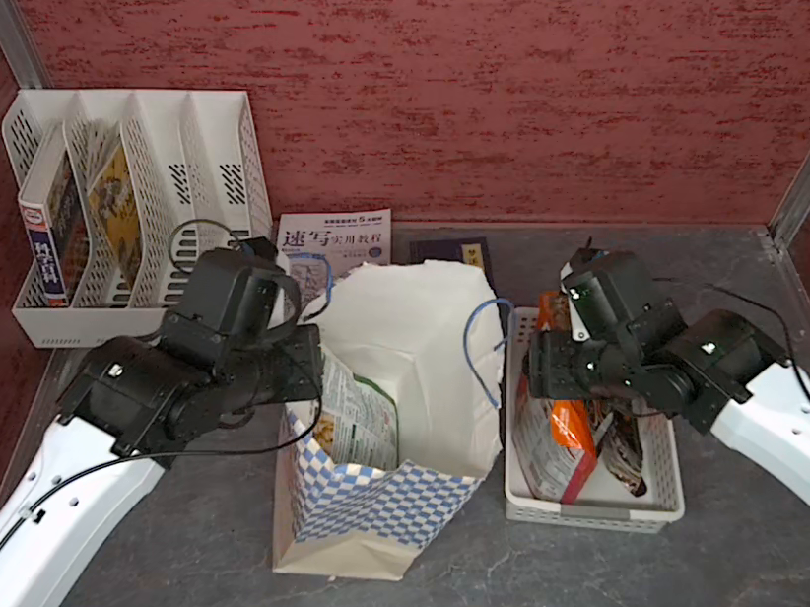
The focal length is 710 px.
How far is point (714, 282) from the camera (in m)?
1.167
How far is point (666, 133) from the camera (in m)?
1.127
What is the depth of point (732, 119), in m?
1.106
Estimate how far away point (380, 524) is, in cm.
76.1
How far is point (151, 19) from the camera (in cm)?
97.3
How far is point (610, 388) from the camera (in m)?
0.623
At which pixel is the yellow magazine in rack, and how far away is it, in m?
(112, 193), 1.005 m
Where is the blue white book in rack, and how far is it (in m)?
(51, 204), 0.944 m
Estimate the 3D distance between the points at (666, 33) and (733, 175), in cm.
31.8
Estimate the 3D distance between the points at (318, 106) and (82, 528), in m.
0.786
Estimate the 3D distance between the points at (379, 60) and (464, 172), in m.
0.250
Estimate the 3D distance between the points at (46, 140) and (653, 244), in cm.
95.7
